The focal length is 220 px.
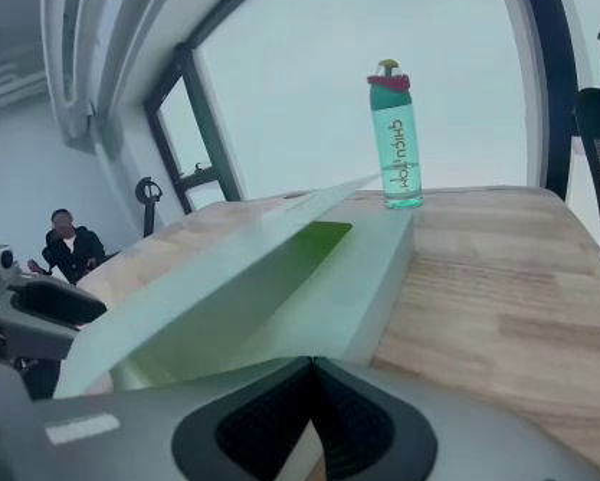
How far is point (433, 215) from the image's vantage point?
33.7 cm

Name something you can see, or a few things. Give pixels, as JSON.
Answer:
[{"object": "green water bottle", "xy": [393, 146]}]

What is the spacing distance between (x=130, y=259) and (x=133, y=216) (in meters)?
2.067

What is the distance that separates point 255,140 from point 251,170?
0.212 meters

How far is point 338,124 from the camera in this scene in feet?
2.747

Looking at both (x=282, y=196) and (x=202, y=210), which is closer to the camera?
(x=282, y=196)

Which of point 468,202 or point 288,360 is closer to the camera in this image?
point 288,360

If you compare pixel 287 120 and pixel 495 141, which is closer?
pixel 495 141

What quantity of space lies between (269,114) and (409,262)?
1.082 m

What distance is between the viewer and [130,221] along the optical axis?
219.0cm

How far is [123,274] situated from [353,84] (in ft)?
3.371

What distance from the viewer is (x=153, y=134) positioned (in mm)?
1787

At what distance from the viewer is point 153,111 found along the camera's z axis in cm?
163.4

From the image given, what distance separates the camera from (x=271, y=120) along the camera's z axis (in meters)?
1.041

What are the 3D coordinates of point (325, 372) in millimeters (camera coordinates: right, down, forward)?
(11, 56, 82)

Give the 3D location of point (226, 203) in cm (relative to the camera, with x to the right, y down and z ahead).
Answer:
(-35.3, -17.7, 100.9)

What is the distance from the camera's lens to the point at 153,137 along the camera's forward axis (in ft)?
5.881

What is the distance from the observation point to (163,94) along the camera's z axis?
143.2 centimetres
